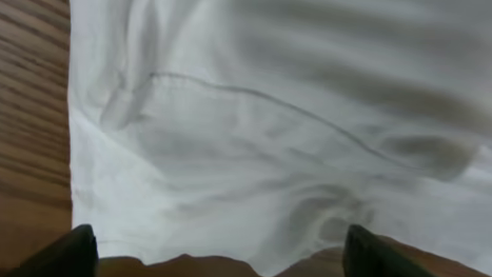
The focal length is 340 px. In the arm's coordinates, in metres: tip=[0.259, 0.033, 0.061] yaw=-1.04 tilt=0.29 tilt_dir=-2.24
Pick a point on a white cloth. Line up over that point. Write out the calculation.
White cloth: pixel (314, 67)
Where the gripper would land: (202, 88)
Offset right in the picture ≈ 0.048 m
Offset up in the picture ≈ 0.007 m
Picture right, in the arm's axes = (cos(yaw), sin(yaw)) = (cos(-1.04), sin(-1.04)) = (0.506, -0.862)
Picture up, in the arm's axes = (-sin(yaw), cos(yaw)) = (0.862, 0.506)
Move = offset right * picture right + offset up * picture up = 0.048 * (0.506, -0.862) + 0.007 * (0.862, 0.506) = (0.030, -0.038) m
Goal = tip + move = (0.259, 0.033) + (0.030, -0.038) = (0.289, -0.005) m
Length of the move = sqrt(0.030^2 + (-0.038)^2) = 0.048 m
Already lined up (within 0.02 m)? 0.048 >= 0.02, so no
